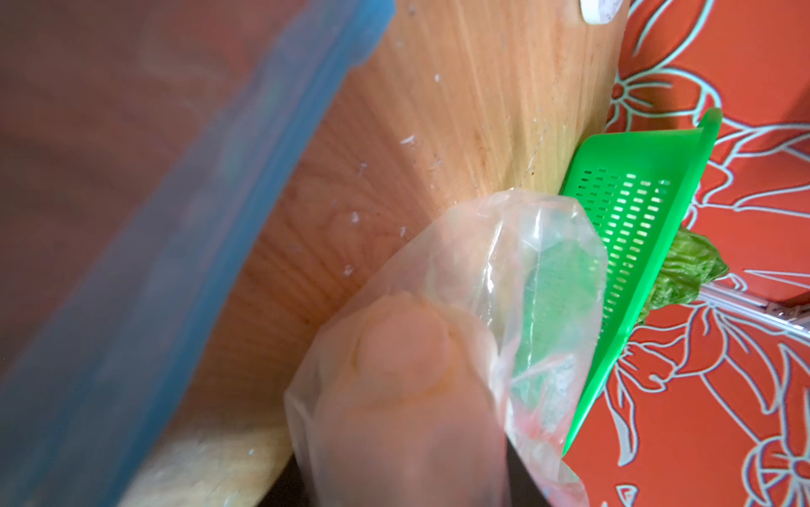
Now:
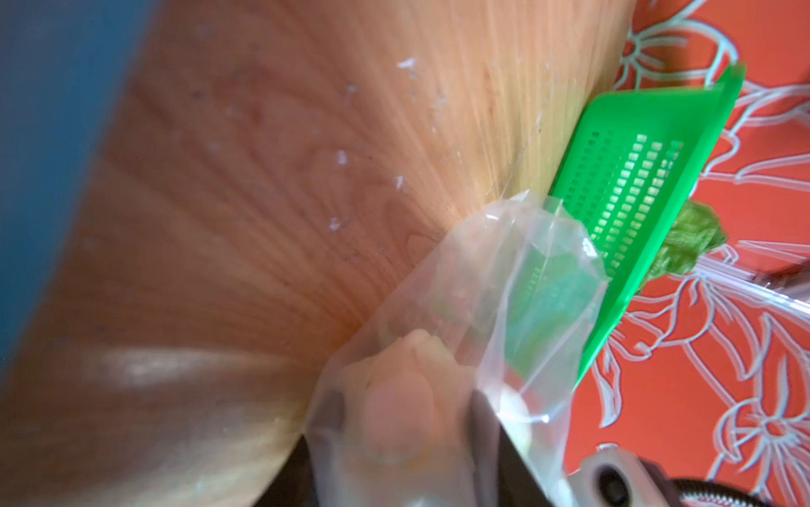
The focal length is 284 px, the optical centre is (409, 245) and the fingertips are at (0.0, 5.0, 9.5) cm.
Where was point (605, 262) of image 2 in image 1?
[604, 293]
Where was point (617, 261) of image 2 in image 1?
[616, 292]
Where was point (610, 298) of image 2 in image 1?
[610, 330]
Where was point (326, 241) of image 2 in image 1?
[341, 285]
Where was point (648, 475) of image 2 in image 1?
out of view
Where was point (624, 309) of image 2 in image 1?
[626, 341]
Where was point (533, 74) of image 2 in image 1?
[522, 129]
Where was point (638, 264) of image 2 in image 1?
[635, 296]
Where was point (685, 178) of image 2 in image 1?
[675, 211]
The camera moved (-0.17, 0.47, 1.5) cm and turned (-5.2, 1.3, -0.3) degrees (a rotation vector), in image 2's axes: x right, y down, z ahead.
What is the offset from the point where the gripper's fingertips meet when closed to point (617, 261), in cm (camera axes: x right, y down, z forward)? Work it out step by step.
Same point in image 1: (616, 292)
Lens distortion: small
Without the rotation = (616, 292) rotated by (5.2, -1.3, 0.3) degrees = (604, 266)
Shift in x = 604 - 617 = -13 px
Pixels from centre = 604 - 409 = 195 px
Depth = (focal length * move right - pixels from centre * move ahead) / shift = (284 * (-0.17) - 195 * 1.5) / (-13) = (-48.28 - 292.5) / (-13) = -340.78 / (-13) = 26.2 cm
Right of the camera = (x - centre x) * depth / focal length = (617 - 409) * 26.2 / 284 = 19.2 cm
Down from the camera = (y - centre y) * depth / focal length = (261 - 245) * 26.2 / 284 = 1.5 cm
Offset = (right, down, depth) - fingertips = (19.2, 1.5, 26.2) - (0.0, 5.0, 9.5) = (19.2, -3.5, 16.7) cm
Would closing now pinch that exact spot? no
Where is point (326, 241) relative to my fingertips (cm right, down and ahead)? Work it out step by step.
Same point in image 1: (341, 285)
Lens distortion: small, but non-square pixels can throw off triangulation
Depth ≈ 8.1 cm
Right of the camera = (x - centre x) * depth / focal length = (326 - 409) * 8.1 / 284 = -2.4 cm
Down from the camera = (y - centre y) * depth / focal length = (241 - 245) * 8.1 / 284 = -0.1 cm
Offset = (right, down, depth) - fingertips = (-2.4, -0.1, 8.1) - (0.0, 5.0, 9.5) = (-2.4, -5.1, -1.4) cm
Would closing now pinch that exact spot? no
